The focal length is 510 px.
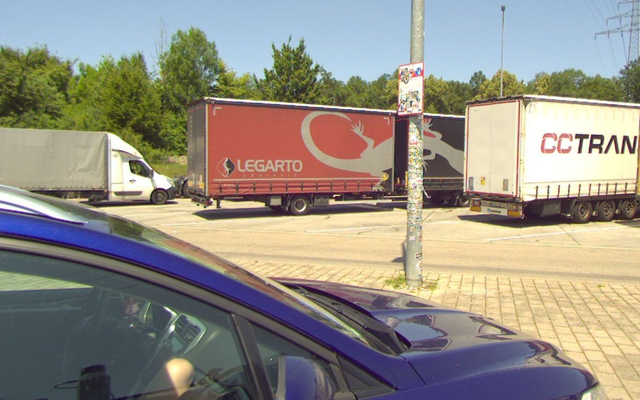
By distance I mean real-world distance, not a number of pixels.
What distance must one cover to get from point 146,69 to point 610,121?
128ft

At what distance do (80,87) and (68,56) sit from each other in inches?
189

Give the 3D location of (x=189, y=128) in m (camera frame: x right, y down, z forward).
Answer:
(-4.61, -2.44, 18.54)

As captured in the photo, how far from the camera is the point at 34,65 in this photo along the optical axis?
4553 centimetres

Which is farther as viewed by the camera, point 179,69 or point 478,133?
point 179,69

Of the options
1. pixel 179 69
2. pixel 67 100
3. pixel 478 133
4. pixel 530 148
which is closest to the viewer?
pixel 530 148

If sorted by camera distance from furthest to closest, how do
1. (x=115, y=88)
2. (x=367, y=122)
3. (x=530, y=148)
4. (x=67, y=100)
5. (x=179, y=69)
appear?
(x=67, y=100) > (x=179, y=69) > (x=115, y=88) > (x=367, y=122) > (x=530, y=148)

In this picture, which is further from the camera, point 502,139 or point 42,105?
point 42,105

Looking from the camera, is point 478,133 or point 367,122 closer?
point 478,133

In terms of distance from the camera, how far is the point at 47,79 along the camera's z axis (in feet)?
137

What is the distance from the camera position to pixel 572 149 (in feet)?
54.6

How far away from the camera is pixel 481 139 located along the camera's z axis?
16776 millimetres

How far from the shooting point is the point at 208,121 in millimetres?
17472

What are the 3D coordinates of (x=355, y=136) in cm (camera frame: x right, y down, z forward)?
(140, -243, 2018)

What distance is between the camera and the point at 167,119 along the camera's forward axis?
39196 millimetres

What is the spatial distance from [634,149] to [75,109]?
39.3 metres

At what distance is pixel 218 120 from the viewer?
1761 cm

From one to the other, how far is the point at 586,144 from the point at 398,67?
507 inches

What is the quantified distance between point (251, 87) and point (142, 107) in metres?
10.6

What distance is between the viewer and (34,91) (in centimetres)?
3975

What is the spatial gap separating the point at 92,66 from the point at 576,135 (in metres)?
41.8

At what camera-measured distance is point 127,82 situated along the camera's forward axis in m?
37.5

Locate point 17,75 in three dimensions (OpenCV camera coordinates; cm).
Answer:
(-2121, -841, 3713)
